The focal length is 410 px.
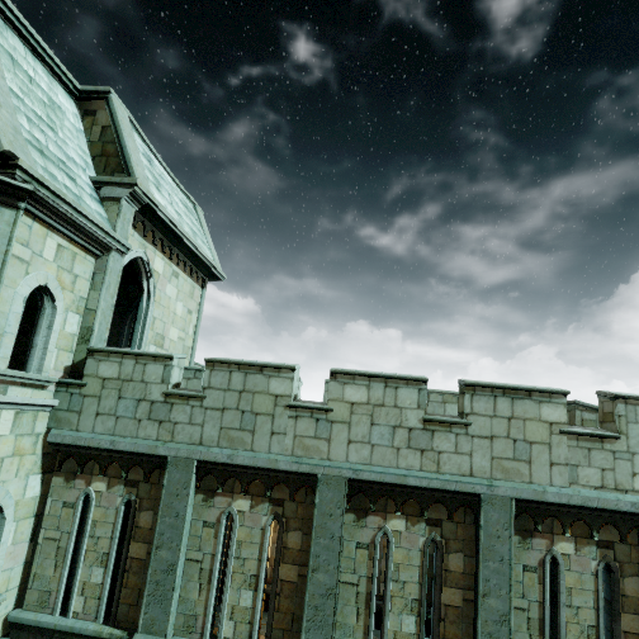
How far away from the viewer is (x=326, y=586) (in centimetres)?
750

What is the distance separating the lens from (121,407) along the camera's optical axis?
29.2 ft

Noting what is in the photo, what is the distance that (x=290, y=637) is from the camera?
756 centimetres

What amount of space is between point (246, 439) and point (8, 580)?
18.5ft

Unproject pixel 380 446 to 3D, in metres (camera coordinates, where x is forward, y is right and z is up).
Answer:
(8.11, 1.26, -2.63)

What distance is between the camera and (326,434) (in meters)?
8.30

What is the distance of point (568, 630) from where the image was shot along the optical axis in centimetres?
710

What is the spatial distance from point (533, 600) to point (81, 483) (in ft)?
31.2

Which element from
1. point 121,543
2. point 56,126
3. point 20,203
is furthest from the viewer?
point 56,126

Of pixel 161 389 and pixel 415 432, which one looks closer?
pixel 415 432

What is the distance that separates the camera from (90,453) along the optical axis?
29.0 ft

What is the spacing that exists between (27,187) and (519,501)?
432 inches

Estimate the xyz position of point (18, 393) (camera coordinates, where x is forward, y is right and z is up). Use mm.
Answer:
(8238, -6086, -1537)

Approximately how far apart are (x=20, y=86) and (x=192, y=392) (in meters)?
7.70

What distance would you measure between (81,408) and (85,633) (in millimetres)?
4452

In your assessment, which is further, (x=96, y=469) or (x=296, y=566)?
(x=96, y=469)

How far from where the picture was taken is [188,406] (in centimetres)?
876

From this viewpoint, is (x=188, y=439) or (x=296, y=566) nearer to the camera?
(x=296, y=566)

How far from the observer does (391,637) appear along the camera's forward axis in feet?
24.2

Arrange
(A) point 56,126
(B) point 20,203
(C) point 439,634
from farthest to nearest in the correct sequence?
(A) point 56,126 → (B) point 20,203 → (C) point 439,634

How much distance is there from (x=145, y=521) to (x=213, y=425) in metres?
2.48

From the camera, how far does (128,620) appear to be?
7945 millimetres

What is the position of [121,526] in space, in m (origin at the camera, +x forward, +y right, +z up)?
(8.47, -4.22, -4.45)
